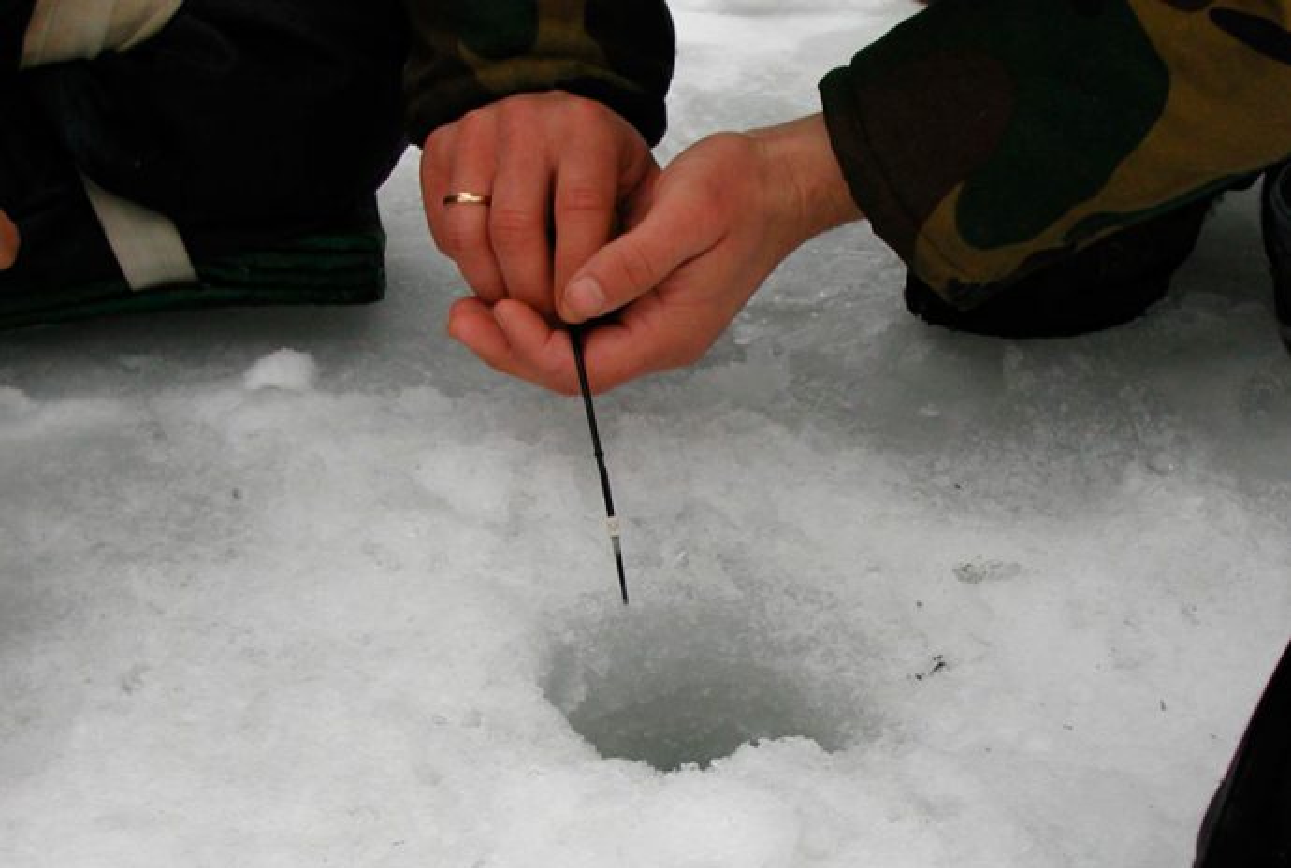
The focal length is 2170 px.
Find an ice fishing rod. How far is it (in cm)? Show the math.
Position in the image: (599, 457)
Edges: (573, 326), (625, 603)
Size in pixels = sqrt((625 - 573)^2 + (603 - 326)^2) = 282 px
Actual size: about 12.5 cm
Distance = focal length * actual size / size in pixels = 2170 * 12.5 / 282 = 96.2 cm
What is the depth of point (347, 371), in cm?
111.7
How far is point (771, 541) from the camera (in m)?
0.99
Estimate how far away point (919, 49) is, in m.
0.96
